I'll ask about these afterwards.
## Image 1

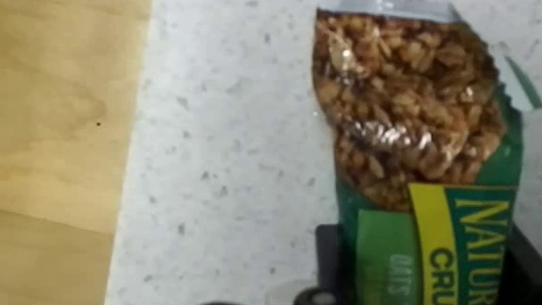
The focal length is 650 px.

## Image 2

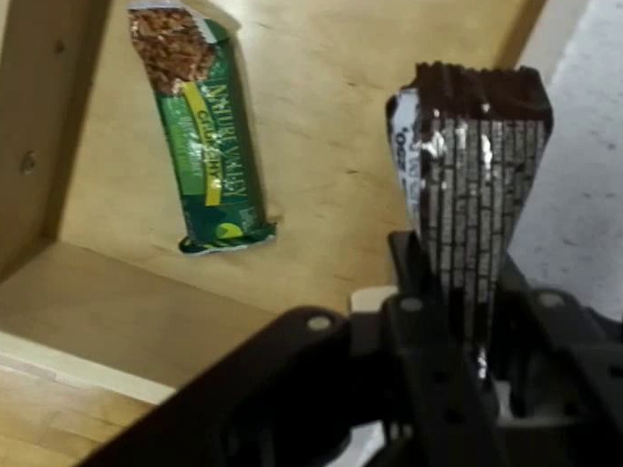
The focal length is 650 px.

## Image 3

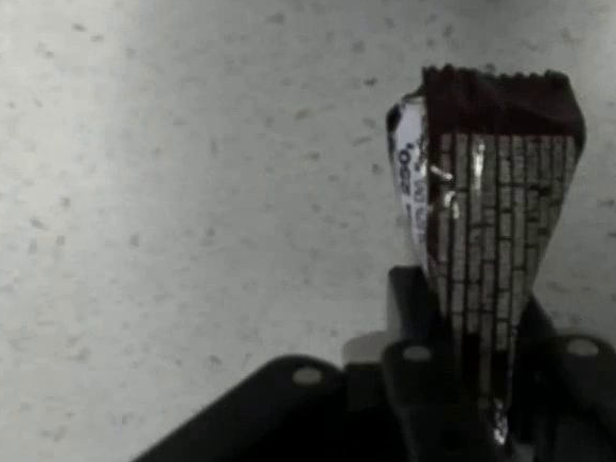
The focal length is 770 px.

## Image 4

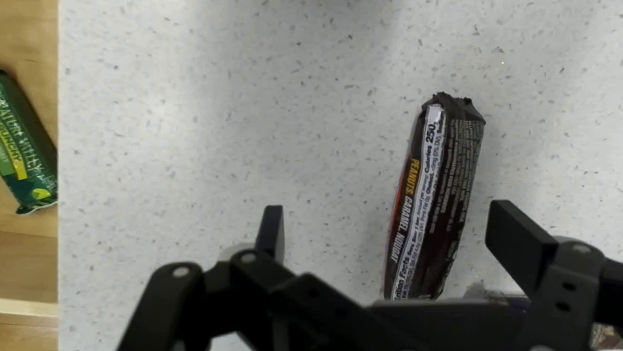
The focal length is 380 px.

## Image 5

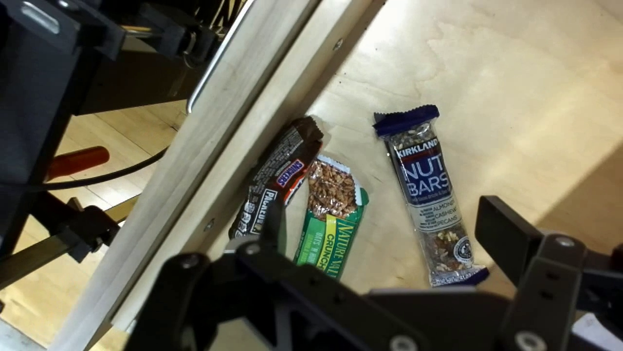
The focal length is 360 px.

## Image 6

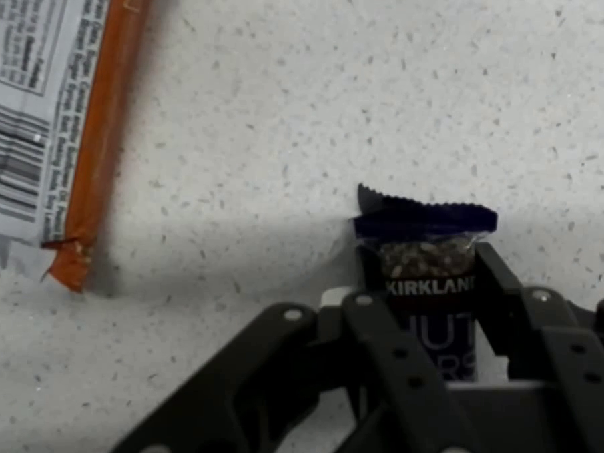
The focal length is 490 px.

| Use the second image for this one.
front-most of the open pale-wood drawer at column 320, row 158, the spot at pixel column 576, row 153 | the spot at pixel column 576, row 153 |
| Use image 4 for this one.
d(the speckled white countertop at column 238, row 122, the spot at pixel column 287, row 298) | 12.0 centimetres |
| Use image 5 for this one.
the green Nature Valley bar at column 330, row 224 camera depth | 27.5 centimetres |
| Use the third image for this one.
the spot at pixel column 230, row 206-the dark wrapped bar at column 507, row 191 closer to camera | the dark wrapped bar at column 507, row 191 |
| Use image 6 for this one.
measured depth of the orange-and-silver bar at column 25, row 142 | 14.6 centimetres |
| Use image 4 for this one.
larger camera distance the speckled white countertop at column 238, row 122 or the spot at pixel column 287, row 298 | the speckled white countertop at column 238, row 122 |
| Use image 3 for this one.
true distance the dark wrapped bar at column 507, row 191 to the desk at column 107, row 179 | 8.5 centimetres |
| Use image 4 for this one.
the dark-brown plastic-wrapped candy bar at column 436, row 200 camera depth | 18.7 centimetres |
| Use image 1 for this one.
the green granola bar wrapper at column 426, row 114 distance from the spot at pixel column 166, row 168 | 7.2 centimetres |
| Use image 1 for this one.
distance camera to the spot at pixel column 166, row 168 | 17.1 centimetres |
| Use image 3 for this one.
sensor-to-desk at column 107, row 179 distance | 16.8 centimetres |
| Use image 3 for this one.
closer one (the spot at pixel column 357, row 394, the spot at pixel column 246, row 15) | the spot at pixel column 357, row 394 |
